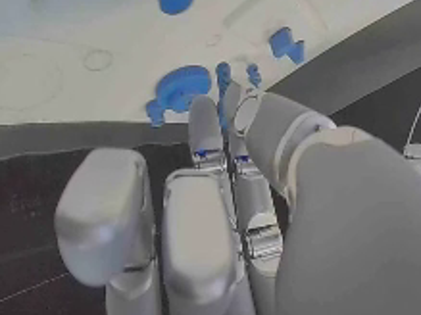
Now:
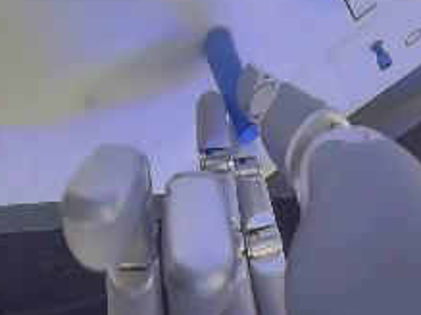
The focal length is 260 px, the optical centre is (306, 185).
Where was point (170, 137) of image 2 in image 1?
[125, 52]
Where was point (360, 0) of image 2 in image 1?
out of view
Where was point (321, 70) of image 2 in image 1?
out of view
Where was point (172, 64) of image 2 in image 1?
out of view
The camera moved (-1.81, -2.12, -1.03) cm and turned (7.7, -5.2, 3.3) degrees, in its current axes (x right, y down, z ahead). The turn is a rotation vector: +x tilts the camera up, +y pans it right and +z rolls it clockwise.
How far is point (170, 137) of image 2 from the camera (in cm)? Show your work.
In image 1: (125, 52)
Lens distortion: too large to triangulate
Estimated depth ~ 20.2 cm
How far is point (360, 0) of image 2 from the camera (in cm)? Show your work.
In image 1: out of view, so can't triangulate
Estimated depth ~ 13.9 cm
